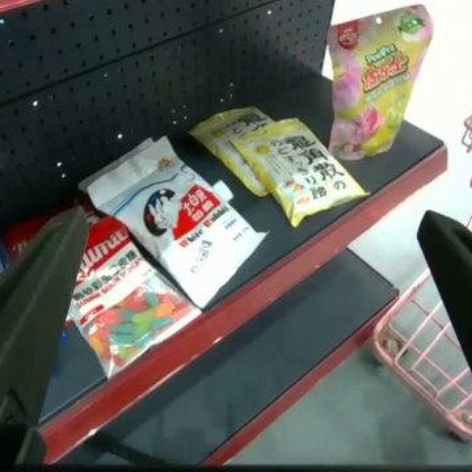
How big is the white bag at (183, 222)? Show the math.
Physical size ≈ 20.7 cm
Endpoints: (122, 164), (234, 272)
Apparent size = √((234 − 122)² + (272 − 164)²) = 156 px
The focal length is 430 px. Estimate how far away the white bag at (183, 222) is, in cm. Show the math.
Distance = focal length × physical size ÷ apparent size = 430 × 20.7 ÷ 156 = 57.1 cm
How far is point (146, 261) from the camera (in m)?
0.50
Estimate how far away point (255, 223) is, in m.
0.59
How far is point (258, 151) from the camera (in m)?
0.64
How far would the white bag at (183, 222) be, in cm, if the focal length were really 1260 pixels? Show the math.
Distance = focal length × physical size ÷ apparent size = 1260 × 20.7 ÷ 156 = 167.2 cm
